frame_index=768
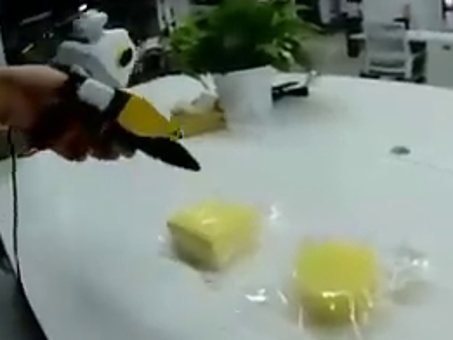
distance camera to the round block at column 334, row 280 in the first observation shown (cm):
28.9
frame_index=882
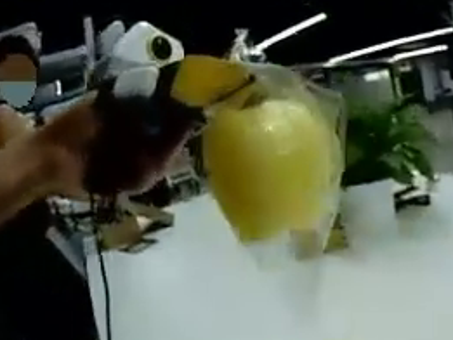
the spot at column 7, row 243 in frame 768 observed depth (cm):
57.0
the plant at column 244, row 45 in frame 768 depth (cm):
82.3
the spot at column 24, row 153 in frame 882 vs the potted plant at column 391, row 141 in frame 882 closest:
spot at column 24, row 153 in frame 882
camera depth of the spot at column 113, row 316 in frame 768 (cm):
35.6
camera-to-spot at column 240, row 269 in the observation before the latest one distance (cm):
38.6
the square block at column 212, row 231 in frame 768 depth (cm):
39.4
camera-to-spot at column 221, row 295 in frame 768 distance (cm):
35.4
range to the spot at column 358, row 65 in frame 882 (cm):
523.7
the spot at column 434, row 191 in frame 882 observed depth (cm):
98.1
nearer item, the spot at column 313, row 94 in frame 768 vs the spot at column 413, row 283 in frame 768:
spot at column 413, row 283 in frame 768
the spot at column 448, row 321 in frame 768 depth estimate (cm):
25.3
